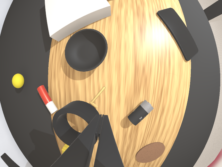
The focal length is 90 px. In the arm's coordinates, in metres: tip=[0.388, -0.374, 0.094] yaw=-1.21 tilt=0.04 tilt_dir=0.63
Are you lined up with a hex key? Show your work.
Hex key: pixel (97, 96)
Going straight down, the gripper lands at: (106, 100)
Offset right in the picture ~ -0.019 m
Offset up in the picture ~ 0.006 m
Picture right, in the arm's axes = (cos(yaw), sin(yaw)) = (cos(-1.21), sin(-1.21)) = (0.353, -0.936)
Picture up, in the arm's axes = (-sin(yaw), cos(yaw)) = (0.936, 0.353)
Move = offset right * picture right + offset up * picture up = -0.019 * (0.353, -0.936) + 0.006 * (0.936, 0.353) = (-0.001, 0.020) m
Target = tip + move = (0.388, -0.374) + (-0.001, 0.020) = (0.387, -0.354) m
Length of the move = sqrt((-0.001)**2 + 0.020**2) = 0.02002 m
Lined up (within 0.02 m)? 0.02002 >= 0.02, so no
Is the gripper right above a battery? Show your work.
Battery: pixel (140, 112)
Going straight down, the gripper lands at: (106, 100)
Offset right in the picture ~ 0.066 m
Offset up in the picture ~ -0.017 m
Picture right, in the arm's axes = (cos(yaw), sin(yaw)) = (cos(-1.21), sin(-1.21)) = (0.353, -0.936)
Picture up, in the arm's axes = (-sin(yaw), cos(yaw)) = (0.936, 0.353)
Move = offset right * picture right + offset up * picture up = 0.066 * (0.353, -0.936) + (-0.017) * (0.936, 0.353) = (0.007, -0.068) m
Target = tip + move = (0.388, -0.374) + (0.007, -0.068) = (0.395, -0.442) m
Length of the move = sqrt(0.007**2 + (-0.068)**2) = 0.068 m
Lined up (within 0.02 m)? 0.068 >= 0.02, so no
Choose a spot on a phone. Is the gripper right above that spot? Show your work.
Phone: pixel (179, 32)
Going straight down, the gripper lands at: (106, 100)
Offset right in the picture ~ 0.171 m
Offset up in the picture ~ 0.170 m
Picture right, in the arm's axes = (cos(yaw), sin(yaw)) = (cos(-1.21), sin(-1.21)) = (0.353, -0.936)
Picture up, in the arm's axes = (-sin(yaw), cos(yaw)) = (0.936, 0.353)
Move = offset right * picture right + offset up * picture up = 0.171 * (0.353, -0.936) + 0.170 * (0.936, 0.353) = (0.219, -0.100) m
Target = tip + move = (0.388, -0.374) + (0.219, -0.100) = (0.607, -0.474) m
Length of the move = sqrt(0.219**2 + (-0.100)**2) = 0.241 m
Lined up (within 0.02 m)? 0.241 >= 0.02, so no
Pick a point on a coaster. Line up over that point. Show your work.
Coaster: pixel (150, 152)
Going straight down, the gripper lands at: (106, 100)
Offset right in the picture ~ 0.131 m
Offset up in the picture ~ -0.158 m
Picture right, in the arm's axes = (cos(yaw), sin(yaw)) = (cos(-1.21), sin(-1.21)) = (0.353, -0.936)
Picture up, in the arm's axes = (-sin(yaw), cos(yaw)) = (0.936, 0.353)
Move = offset right * picture right + offset up * picture up = 0.131 * (0.353, -0.936) + (-0.158) * (0.936, 0.353) = (-0.102, -0.178) m
Target = tip + move = (0.388, -0.374) + (-0.102, -0.178) = (0.286, -0.552) m
Length of the move = sqrt((-0.102)**2 + (-0.178)**2) = 0.205 m
Lined up to begin with (within 0.02 m)? 0.205 >= 0.02, so no
